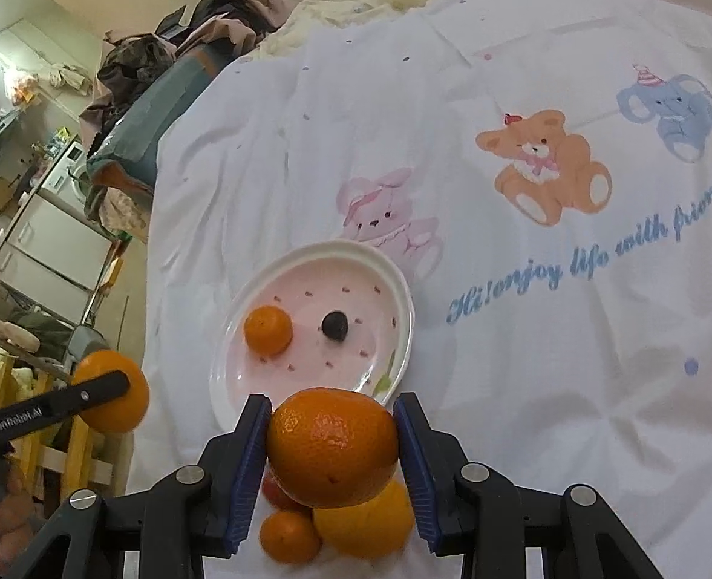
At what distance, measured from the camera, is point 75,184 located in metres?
2.083

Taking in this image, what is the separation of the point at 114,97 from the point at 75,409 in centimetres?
85.7

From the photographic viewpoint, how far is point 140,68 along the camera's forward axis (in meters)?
0.659

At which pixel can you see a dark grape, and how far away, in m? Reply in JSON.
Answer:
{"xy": [334, 325], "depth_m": 0.303}

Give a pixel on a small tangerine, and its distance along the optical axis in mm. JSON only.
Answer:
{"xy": [288, 536], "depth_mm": 208}

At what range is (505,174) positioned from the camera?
0.938 ft

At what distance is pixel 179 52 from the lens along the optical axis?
2.443ft

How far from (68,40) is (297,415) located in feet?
12.284

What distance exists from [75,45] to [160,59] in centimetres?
279.9

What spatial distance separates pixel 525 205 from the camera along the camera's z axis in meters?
0.263

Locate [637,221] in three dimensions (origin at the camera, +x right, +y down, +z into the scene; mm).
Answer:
(206, -52, 211)

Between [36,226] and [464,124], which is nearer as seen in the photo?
[464,124]

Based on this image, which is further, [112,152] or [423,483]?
[112,152]

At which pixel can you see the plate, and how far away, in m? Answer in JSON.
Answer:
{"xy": [396, 282], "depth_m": 0.292}

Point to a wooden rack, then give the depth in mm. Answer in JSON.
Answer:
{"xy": [64, 458], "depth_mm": 1118}

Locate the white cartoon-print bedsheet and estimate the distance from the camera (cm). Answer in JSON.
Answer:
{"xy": [589, 391], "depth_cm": 19.0}

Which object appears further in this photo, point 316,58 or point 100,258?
point 100,258

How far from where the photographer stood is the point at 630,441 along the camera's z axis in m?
0.159

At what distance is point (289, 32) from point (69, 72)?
2.669 meters

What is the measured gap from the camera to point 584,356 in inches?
7.94

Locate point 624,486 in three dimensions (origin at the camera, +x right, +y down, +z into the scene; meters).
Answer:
(0.153, 0.106, 0.146)

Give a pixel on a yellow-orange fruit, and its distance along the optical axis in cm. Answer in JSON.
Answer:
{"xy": [365, 523], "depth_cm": 18.2}

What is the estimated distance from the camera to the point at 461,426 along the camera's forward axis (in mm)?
217
